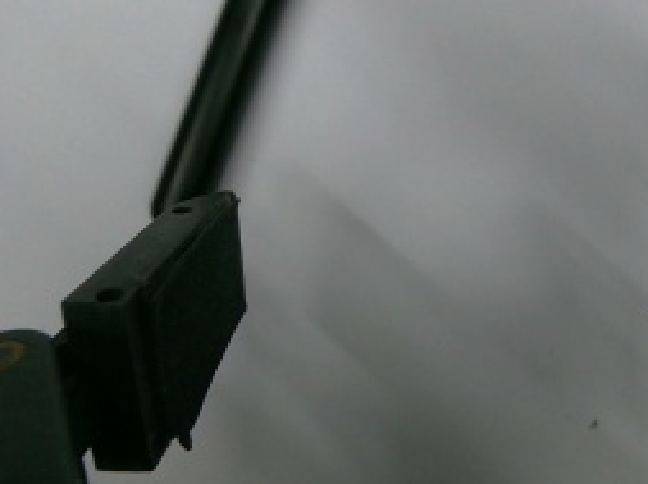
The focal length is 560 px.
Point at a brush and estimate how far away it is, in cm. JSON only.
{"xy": [231, 55], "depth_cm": 11.6}
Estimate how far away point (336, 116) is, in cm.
12.2
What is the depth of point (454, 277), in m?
0.121
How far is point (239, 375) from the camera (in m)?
0.123
